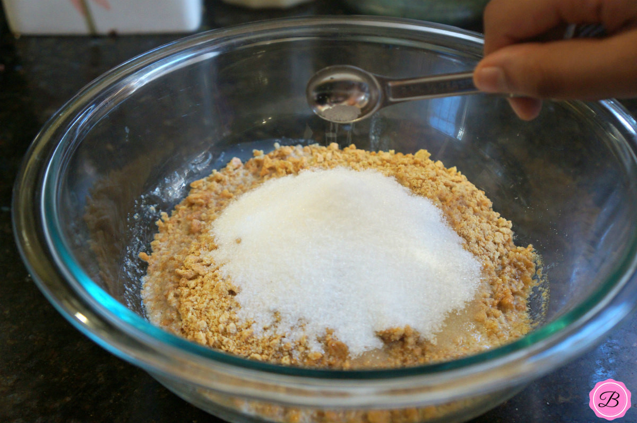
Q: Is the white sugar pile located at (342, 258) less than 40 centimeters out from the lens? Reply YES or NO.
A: YES
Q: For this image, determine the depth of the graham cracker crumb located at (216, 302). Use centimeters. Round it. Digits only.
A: 25
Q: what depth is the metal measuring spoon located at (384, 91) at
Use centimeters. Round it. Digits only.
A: 26
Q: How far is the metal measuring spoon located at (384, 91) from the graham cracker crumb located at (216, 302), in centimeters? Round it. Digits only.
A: 10
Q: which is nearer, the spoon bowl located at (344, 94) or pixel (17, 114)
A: spoon bowl located at (344, 94)
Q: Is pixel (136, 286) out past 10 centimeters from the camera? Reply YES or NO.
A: YES
